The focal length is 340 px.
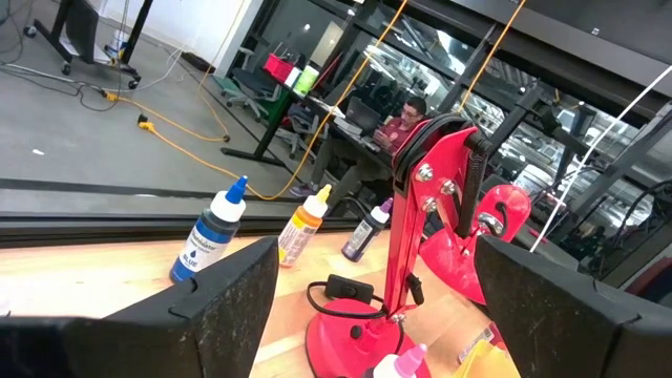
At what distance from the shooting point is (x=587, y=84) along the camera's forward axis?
6.434ft

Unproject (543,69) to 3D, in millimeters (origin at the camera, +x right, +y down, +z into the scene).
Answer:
(1262, -756, 2078)

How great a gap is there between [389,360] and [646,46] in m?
2.78

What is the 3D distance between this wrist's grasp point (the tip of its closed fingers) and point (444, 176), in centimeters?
9.3

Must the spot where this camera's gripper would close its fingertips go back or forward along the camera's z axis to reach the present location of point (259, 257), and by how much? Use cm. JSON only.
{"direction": "back", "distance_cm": 2.0}

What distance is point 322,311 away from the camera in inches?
14.12

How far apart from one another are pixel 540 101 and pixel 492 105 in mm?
2235

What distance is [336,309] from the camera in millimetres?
380

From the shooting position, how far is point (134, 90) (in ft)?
9.23

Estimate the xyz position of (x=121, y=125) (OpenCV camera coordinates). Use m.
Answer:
(-1.481, -0.455, 2.293)

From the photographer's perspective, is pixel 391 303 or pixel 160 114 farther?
pixel 160 114

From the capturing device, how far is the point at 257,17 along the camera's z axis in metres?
3.75

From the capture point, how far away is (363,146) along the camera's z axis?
204.0 cm

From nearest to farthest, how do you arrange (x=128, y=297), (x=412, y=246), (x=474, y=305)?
(x=412, y=246) < (x=128, y=297) < (x=474, y=305)

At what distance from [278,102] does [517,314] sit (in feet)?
9.50

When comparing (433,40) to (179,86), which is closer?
(433,40)

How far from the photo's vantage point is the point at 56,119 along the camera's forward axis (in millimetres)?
1940

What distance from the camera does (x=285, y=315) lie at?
36.2 centimetres

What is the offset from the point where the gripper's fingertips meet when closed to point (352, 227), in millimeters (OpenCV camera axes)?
(16, 49, 558)

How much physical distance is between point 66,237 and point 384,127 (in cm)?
222.2

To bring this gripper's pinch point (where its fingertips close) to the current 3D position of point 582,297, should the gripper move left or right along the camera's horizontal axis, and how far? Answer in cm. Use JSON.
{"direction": "right", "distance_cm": 3.6}

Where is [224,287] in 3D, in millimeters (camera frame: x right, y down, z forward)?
(-24, 20, 72)

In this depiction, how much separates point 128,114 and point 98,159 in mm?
768

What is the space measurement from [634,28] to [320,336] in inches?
110.55

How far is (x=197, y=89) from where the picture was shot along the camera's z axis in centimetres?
372.1

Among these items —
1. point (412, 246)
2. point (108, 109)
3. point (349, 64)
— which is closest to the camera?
point (412, 246)

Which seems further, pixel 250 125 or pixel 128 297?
pixel 250 125
